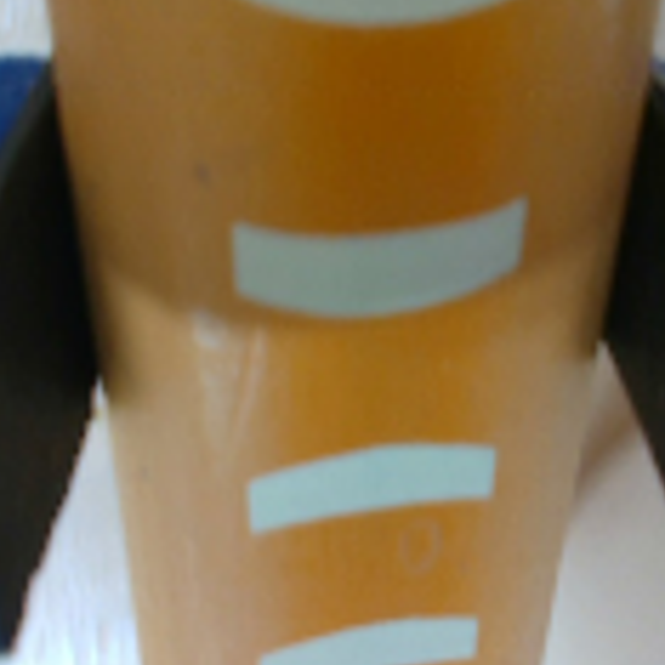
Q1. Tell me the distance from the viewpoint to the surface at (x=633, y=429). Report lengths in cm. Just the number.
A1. 14.5

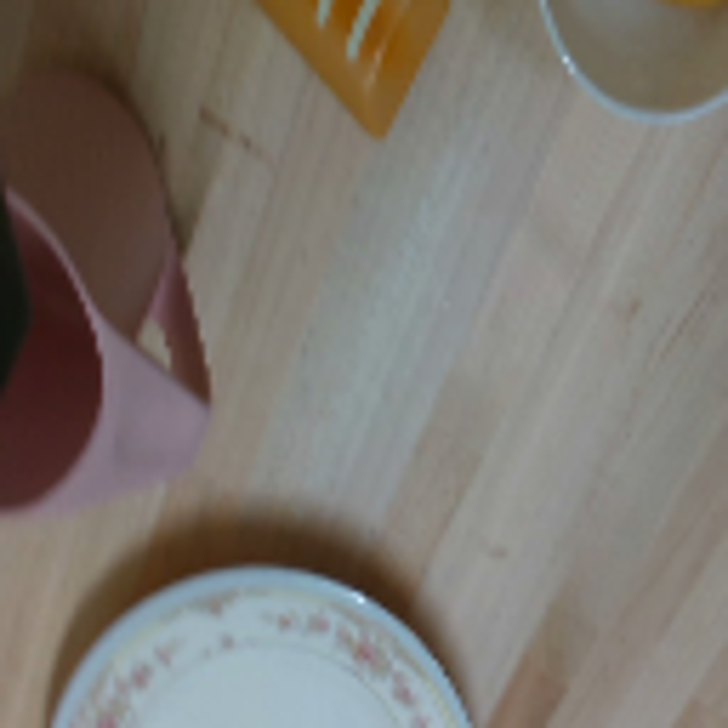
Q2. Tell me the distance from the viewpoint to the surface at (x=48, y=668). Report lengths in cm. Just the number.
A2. 39.2

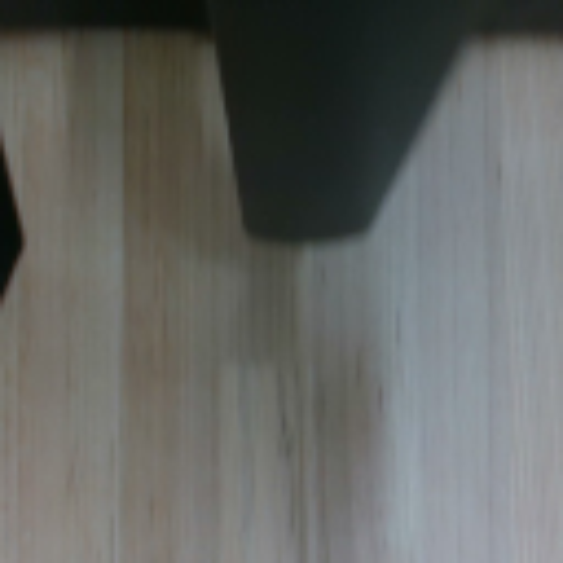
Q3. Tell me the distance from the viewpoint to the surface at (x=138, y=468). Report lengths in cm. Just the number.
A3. 18.2

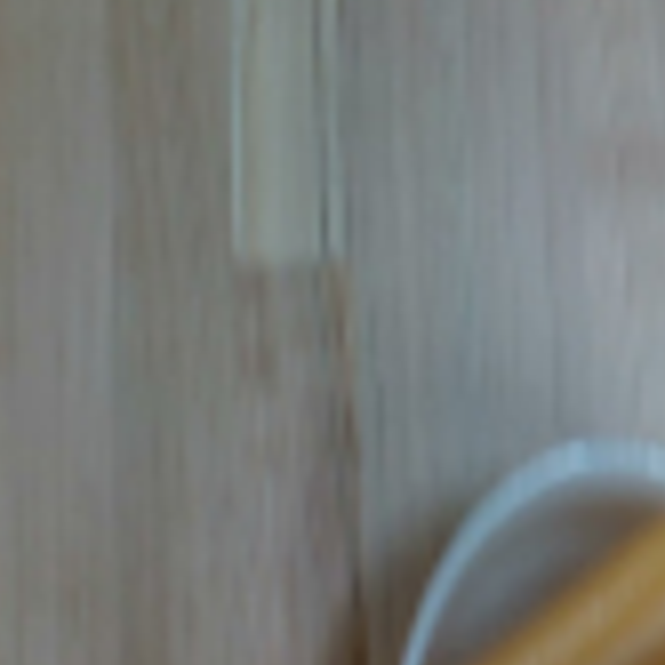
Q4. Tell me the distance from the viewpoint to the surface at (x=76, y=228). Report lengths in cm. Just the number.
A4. 27.9

